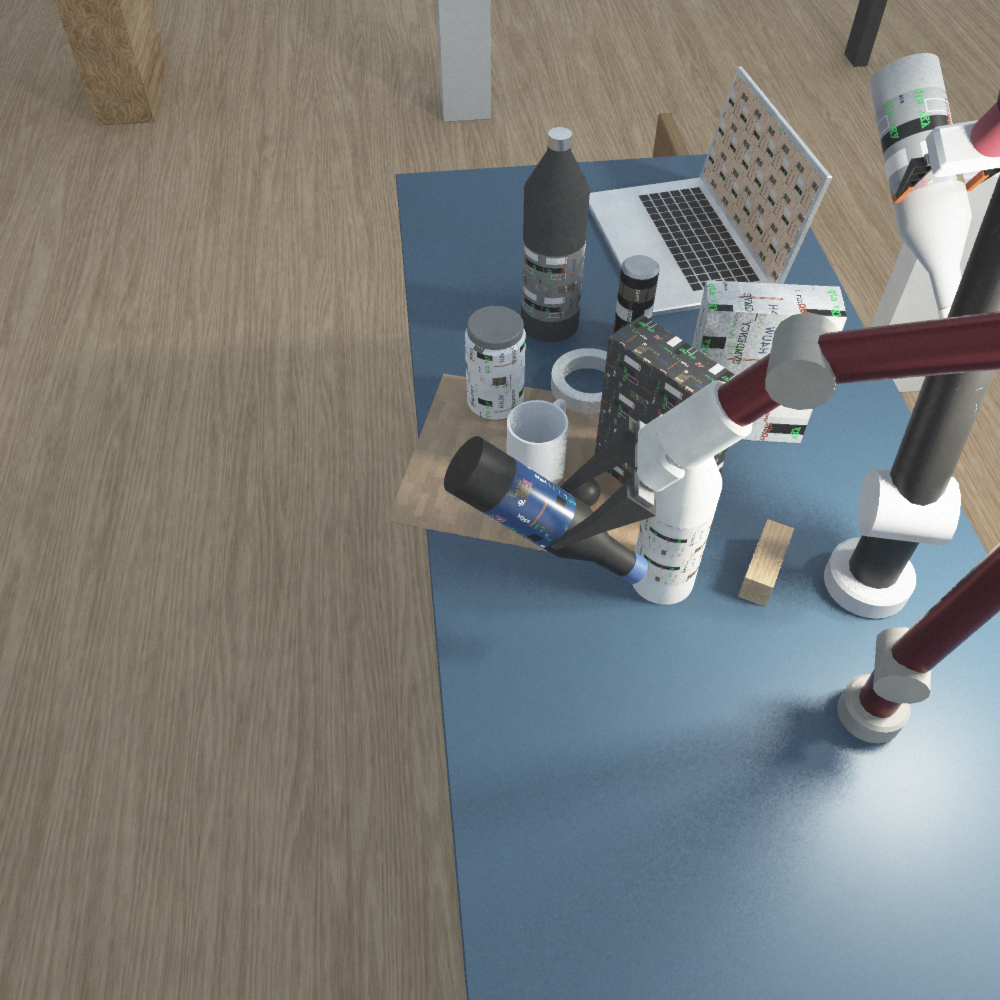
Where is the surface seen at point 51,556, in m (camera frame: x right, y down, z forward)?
(-1.038, 0.131, 2.188)

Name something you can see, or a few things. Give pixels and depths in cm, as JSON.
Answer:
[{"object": "bottle", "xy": [533, 507], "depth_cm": 88.9}, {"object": "laptop", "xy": [722, 206], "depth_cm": 160.0}]

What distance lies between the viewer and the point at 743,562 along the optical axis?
1.162m

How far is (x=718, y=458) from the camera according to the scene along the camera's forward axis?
3.706ft

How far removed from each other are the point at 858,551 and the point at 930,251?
1.134 ft

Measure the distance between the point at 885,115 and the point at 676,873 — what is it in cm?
86.0

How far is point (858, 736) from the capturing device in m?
1.011

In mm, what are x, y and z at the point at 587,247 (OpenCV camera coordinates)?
(144, -416, 1558)

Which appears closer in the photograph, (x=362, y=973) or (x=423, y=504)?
(x=423, y=504)

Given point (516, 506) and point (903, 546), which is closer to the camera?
point (516, 506)

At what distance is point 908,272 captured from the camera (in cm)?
221.6

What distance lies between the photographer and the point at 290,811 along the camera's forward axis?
181.5 cm

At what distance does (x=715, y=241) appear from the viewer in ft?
5.077

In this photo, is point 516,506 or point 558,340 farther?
point 558,340

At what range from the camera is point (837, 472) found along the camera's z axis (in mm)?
1254

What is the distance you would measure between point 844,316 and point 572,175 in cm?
38.8

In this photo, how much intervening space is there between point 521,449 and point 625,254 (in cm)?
51.5

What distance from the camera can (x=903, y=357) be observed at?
2.242ft
